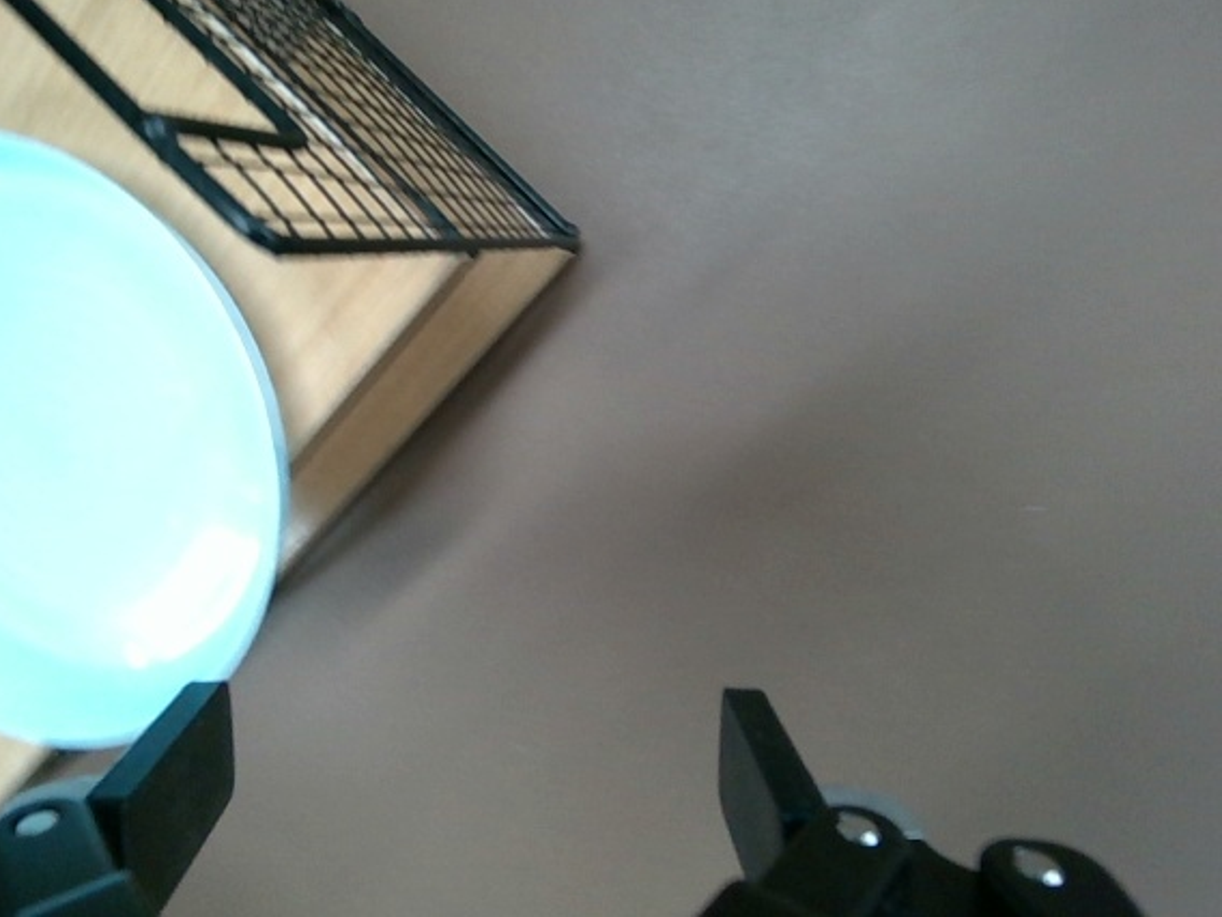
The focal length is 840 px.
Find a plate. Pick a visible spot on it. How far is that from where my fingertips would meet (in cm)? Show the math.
Where the fingertips would meet: at (484, 707), depth ≈ 16.4 cm
Plate: at (67, 438), depth ≈ 26.0 cm
Ahead = object depth − fingertip depth = 26.0 − 16.4 = 9.6 cm
Right of the fingertips ≈ -13.7 cm
Down from the fingertips ≈ -4.9 cm
Straight-line distance = √(ahead² + right² + down²) = √(9.6² + (-13.7)² + (-4.9)²) = 17.4 cm
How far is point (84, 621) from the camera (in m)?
0.276
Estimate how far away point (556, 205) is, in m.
0.371
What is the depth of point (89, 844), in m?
0.103
